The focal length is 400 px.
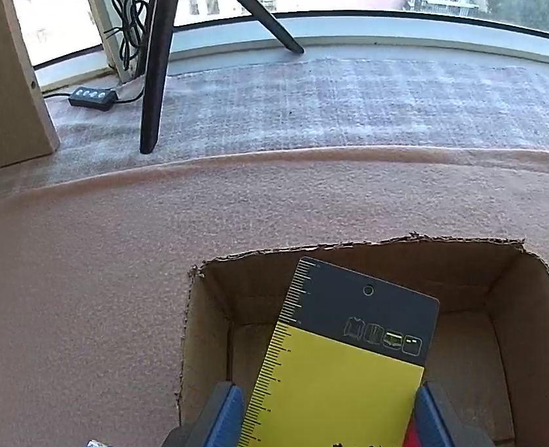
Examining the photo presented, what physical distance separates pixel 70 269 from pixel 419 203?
0.257m

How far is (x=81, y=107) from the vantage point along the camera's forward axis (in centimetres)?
40.6

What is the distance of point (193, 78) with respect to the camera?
1.319 feet

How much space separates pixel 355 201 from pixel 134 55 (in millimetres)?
281

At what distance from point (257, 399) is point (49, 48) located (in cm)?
51.3

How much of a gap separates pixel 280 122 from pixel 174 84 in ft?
0.450

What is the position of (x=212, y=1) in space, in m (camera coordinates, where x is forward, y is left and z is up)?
(0.414, 0.078, 0.257)

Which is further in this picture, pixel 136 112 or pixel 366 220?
pixel 136 112

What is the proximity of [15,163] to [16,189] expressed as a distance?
4.6cm

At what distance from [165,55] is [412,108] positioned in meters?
0.218

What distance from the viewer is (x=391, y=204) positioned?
0.893ft

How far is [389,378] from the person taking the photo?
0.378 feet

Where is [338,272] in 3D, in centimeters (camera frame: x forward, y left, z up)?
(13.3, -2.1, -1.6)

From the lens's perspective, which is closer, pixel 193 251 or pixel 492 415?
pixel 492 415

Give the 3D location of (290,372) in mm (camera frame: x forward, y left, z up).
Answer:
(120, -4, -46)

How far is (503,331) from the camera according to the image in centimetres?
19.3

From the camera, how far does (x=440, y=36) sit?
15.94 inches

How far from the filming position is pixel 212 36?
0.426 meters

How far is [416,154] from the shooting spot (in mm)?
299

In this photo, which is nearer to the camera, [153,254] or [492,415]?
[492,415]

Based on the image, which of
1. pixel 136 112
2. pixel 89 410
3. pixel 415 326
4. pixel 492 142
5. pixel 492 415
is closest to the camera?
pixel 415 326

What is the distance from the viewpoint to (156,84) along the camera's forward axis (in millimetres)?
313

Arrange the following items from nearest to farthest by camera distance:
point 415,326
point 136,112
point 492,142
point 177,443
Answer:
1. point 177,443
2. point 415,326
3. point 492,142
4. point 136,112
